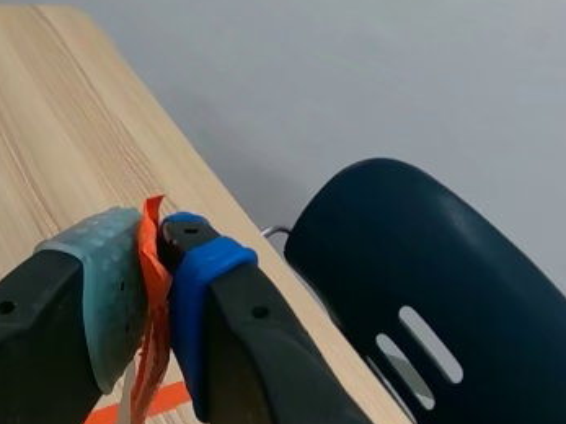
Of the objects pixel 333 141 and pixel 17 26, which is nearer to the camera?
pixel 17 26

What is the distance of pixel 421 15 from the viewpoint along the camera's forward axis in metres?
1.091

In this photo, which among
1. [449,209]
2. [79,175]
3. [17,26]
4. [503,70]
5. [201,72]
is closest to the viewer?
[79,175]

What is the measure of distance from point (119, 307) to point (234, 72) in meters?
1.150

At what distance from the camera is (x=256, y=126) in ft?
4.205

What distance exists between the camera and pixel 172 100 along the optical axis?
50.61 inches

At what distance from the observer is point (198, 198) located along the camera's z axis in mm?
740

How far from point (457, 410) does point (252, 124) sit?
0.707 m

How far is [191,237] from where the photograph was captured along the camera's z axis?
0.112m

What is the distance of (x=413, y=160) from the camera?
1251 mm

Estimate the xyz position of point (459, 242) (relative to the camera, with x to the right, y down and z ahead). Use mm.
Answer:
(201, 35, 763)

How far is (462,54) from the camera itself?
1.113 metres

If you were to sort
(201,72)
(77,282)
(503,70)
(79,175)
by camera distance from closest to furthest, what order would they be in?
(77,282) → (79,175) → (503,70) → (201,72)

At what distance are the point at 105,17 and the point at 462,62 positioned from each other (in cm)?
65.9

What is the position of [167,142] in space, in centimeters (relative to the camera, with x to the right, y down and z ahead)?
(-14.7, -8.7, 79.8)

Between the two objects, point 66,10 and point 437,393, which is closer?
point 437,393

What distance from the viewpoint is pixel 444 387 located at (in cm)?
78.4

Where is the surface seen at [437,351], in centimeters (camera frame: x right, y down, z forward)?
(18.8, 17.2, 80.5)

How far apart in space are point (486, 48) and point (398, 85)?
156 millimetres

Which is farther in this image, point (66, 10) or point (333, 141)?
point (333, 141)

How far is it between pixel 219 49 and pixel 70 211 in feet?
2.092

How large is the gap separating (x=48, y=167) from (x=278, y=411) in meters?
0.674

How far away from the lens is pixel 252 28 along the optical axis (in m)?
1.166
